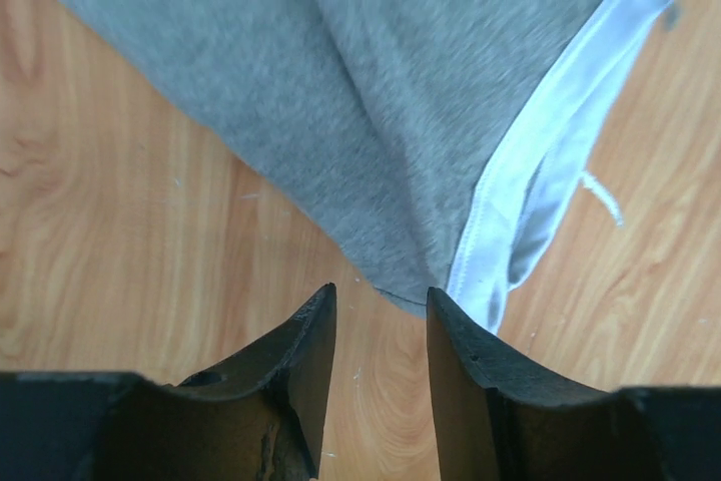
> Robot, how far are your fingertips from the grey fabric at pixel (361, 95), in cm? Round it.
7 centimetres.
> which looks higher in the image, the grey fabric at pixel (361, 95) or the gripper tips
The grey fabric at pixel (361, 95).
